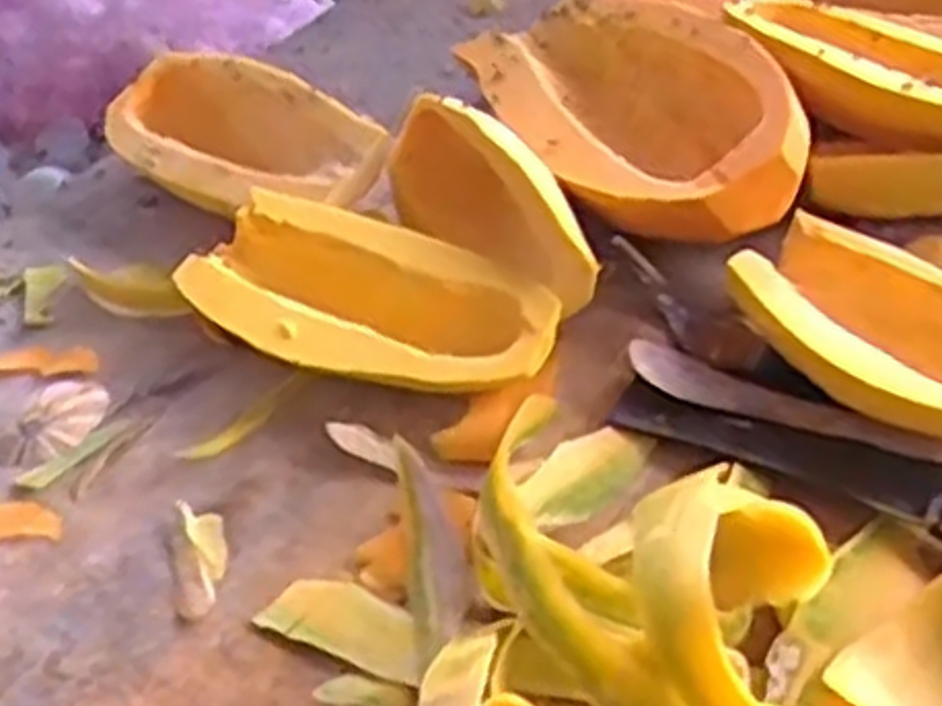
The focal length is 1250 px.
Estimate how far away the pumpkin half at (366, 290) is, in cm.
67.6
